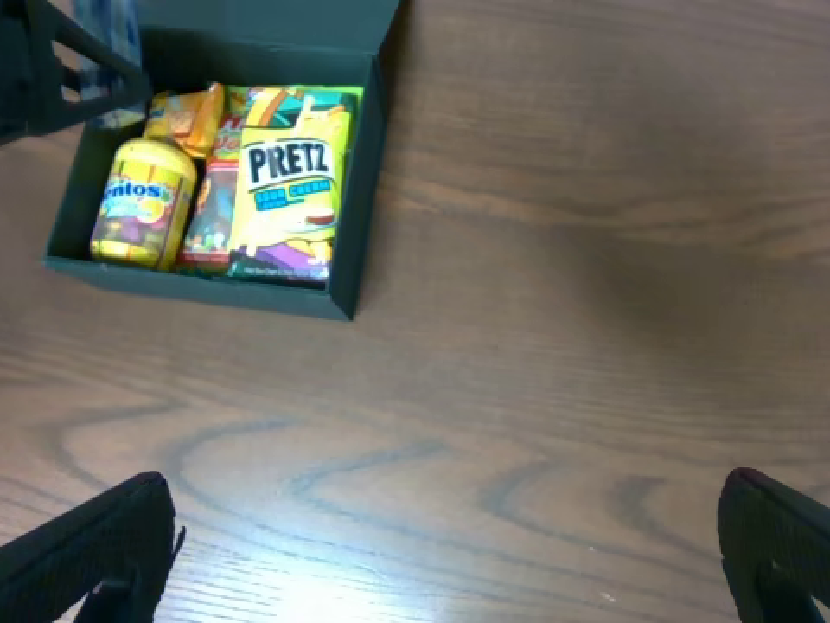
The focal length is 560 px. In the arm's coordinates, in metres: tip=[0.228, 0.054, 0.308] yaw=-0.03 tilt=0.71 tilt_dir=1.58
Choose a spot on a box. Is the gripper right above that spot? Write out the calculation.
Box: at (232, 42)
Where the gripper would land: (451, 479)
Gap right in the picture ≈ -0.158 m
Gap up in the picture ≈ 0.301 m
Picture right, in the arm's axes = (cos(yaw), sin(yaw)) = (cos(-0.03), sin(-0.03)) = (1.000, -0.030)
Picture up, in the arm's axes = (-sin(yaw), cos(yaw)) = (0.030, 1.000)
Move = gap right · picture right + gap up · picture up = -0.158 · (1.000, -0.030) + 0.301 · (0.030, 1.000) = (-0.149, 0.306) m
New position = tip + move = (0.228, 0.054) + (-0.149, 0.306) = (0.079, 0.360) m
Length of the move = √((-0.149)² + 0.306²) = 0.340 m
Lined up (within 0.02 m)? 0.340 ≥ 0.02, so no
